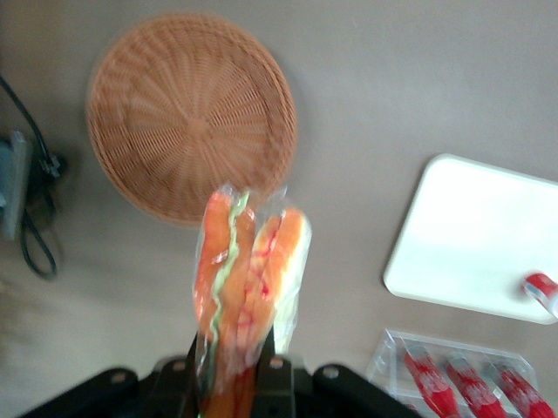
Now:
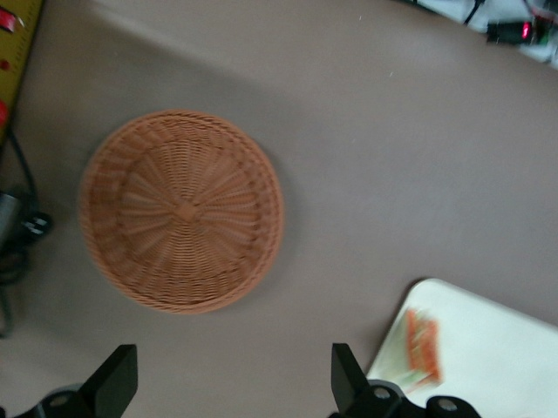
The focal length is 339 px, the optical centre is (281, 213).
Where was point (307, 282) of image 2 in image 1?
[326, 181]
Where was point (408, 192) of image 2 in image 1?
[416, 74]
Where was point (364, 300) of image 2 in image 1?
[382, 189]
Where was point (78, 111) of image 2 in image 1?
[61, 39]
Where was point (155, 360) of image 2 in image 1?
[195, 277]
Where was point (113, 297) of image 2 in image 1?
[144, 226]
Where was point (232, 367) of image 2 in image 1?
hidden
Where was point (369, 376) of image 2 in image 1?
[393, 258]
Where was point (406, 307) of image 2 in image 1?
[423, 190]
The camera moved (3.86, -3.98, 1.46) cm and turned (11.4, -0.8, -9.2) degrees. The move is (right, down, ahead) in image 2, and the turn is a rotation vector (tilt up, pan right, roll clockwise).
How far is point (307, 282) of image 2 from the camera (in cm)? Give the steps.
Match in image 1: (326, 181)
Lens distortion: small
Without the rotation = (326, 181) rotated by (-11.4, 0.8, 9.2) degrees = (330, 256)
Shift in y = 256 - 282 = -26 px
Pixels from centre = 256 - 213 = 43 px
Depth = (focal length · move down - pixels from centre · move ahead) / shift = (339 · (-3.98) - 43 · 1.46) / (-26) = (-1349.22 - 62.78) / (-26) = -1412 / (-26) = 54.3 cm
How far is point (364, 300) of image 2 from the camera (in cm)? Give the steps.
Match in image 1: (382, 189)
Lens distortion: small
Without the rotation = (382, 189) rotated by (-11.4, 0.8, 9.2) degrees = (385, 274)
Shift in y = 274 - 300 = -26 px
Pixels from centre = 274 - 213 = 61 px
Depth = (focal length · move down - pixels from centre · move ahead) / shift = (339 · (-3.98) - 61 · 1.46) / (-26) = (-1349.22 - 89.06) / (-26) = -1438.28 / (-26) = 55.3 cm
